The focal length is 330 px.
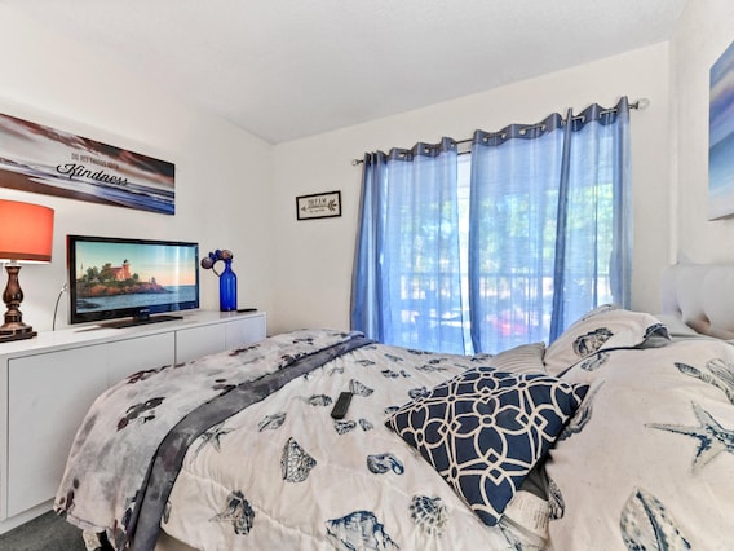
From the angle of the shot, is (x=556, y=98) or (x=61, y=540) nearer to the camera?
(x=61, y=540)

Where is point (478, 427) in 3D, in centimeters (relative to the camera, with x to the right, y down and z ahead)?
(27, 36, 78)

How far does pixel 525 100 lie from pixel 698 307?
1795 mm

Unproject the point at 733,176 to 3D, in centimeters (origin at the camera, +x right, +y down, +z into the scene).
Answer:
(130, -35, 117)

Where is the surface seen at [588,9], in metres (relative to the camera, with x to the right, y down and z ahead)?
(1.17, -1.40, 1.74)

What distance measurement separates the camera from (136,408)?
1.08 meters

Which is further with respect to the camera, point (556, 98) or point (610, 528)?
point (556, 98)

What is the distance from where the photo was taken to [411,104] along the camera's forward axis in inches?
106

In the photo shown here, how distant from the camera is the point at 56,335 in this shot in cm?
168

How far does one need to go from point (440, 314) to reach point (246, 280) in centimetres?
188

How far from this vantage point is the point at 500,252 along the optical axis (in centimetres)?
241

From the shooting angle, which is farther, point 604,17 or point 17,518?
point 604,17

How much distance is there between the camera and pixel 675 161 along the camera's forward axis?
1.92 metres

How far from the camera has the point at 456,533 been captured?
65 cm

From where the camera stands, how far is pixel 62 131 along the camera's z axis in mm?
1932

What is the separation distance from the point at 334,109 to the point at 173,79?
119 cm

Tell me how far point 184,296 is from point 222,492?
1.95 metres

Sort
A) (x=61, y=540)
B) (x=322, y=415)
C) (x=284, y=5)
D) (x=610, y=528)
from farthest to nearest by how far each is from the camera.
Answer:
(x=284, y=5), (x=61, y=540), (x=322, y=415), (x=610, y=528)

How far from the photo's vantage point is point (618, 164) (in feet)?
6.76

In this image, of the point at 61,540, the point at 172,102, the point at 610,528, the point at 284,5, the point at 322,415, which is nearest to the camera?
the point at 610,528

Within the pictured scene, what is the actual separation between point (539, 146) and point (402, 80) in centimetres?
108

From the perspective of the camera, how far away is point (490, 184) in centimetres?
244

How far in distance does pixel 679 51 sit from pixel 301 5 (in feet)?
6.79
